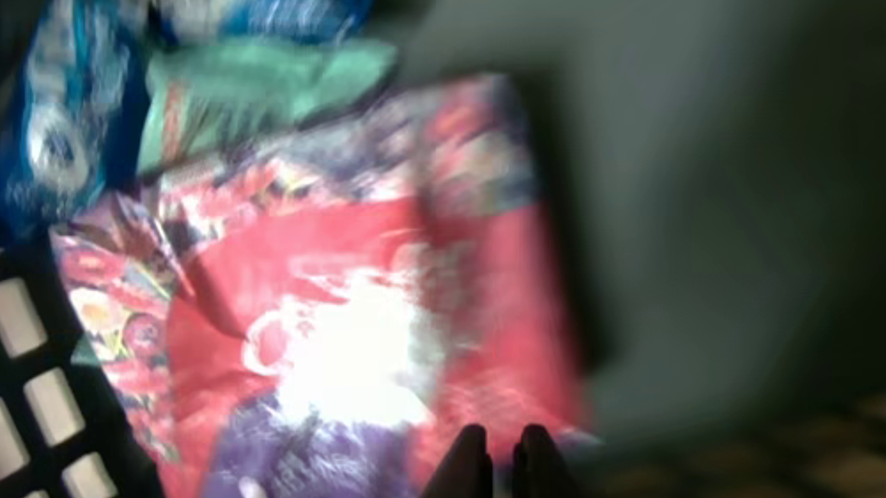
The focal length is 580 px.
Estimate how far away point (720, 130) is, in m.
0.217
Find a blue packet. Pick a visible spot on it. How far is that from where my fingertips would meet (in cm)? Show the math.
Where the fingertips would meet: at (492, 456), depth ≈ 9.5 cm
Blue packet: at (64, 155), depth ≈ 18.6 cm
Ahead = object depth − fingertip depth = 18.6 − 9.5 = 9.1 cm
Right of the fingertips ≈ -14.1 cm
Down from the fingertips ≈ -6.6 cm
Straight-line distance = √(ahead² + right² + down²) = √(9.1² + (-14.1)² + (-6.6)²) = 18.0 cm
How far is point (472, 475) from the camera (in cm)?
7.6
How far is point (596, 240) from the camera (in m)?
0.223
